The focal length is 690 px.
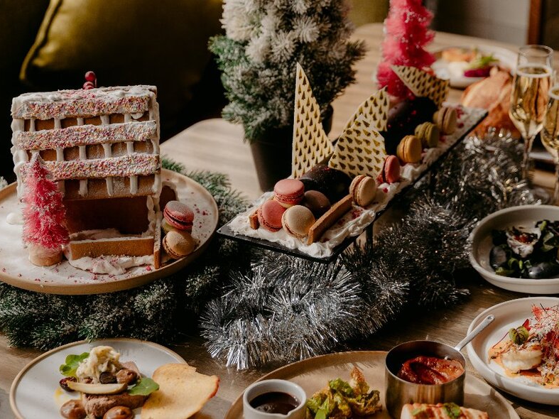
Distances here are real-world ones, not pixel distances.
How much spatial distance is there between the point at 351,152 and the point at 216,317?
0.48 meters

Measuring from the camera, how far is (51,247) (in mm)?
1424

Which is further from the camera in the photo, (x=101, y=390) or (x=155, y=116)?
(x=155, y=116)

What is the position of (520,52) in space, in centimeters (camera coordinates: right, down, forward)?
(63, -41, 179)

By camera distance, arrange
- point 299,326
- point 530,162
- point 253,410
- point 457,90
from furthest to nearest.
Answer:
point 457,90 → point 530,162 → point 299,326 → point 253,410

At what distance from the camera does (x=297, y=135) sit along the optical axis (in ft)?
5.24

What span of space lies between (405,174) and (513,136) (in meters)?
0.67

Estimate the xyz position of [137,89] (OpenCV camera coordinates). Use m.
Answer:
(-0.31, -0.26, 1.50)

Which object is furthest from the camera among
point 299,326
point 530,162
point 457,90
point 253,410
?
point 457,90

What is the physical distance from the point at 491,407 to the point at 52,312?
890 mm

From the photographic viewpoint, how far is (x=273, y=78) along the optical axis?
5.75 ft

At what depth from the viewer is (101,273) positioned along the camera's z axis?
141 centimetres

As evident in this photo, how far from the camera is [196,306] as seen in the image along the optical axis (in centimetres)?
148

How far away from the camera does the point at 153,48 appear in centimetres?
268

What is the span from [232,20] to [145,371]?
36.7 inches

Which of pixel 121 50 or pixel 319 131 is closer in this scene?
pixel 319 131

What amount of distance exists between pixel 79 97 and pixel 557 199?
1253 mm

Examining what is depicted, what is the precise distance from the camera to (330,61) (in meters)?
1.78

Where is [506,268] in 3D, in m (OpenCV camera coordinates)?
(0.51, 0.13, 1.55)

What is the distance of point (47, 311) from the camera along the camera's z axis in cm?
145

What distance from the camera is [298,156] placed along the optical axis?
161 centimetres

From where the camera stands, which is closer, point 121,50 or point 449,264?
point 449,264

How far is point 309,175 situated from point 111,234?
1.51ft
